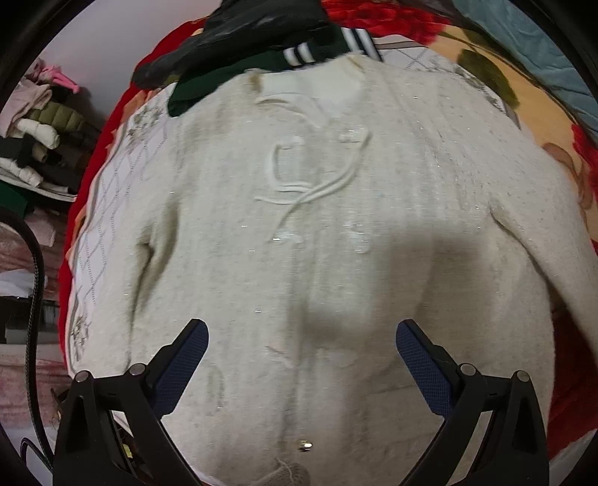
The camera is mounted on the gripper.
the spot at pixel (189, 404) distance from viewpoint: 0.216 m
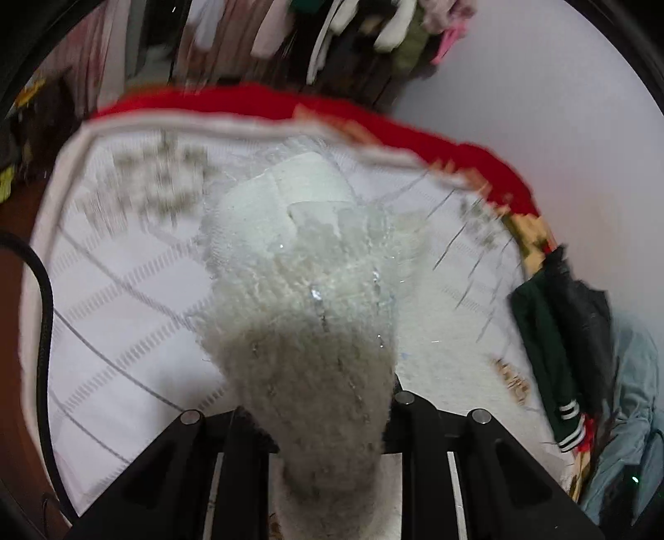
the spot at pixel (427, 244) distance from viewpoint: 0.353 m
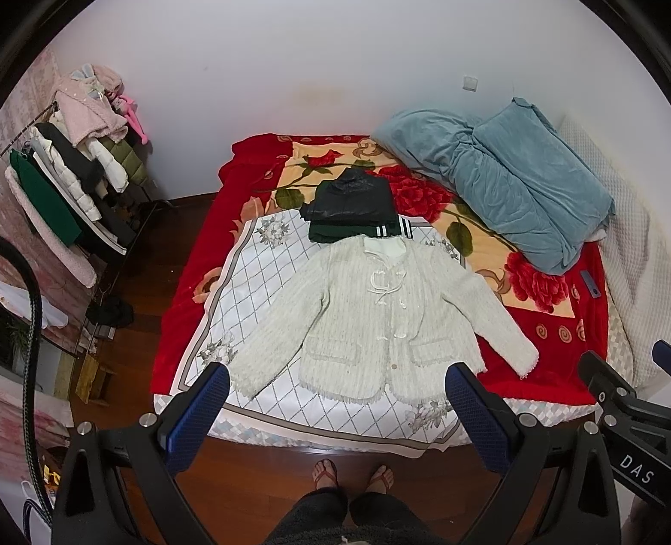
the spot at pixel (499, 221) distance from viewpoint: 0.918 m
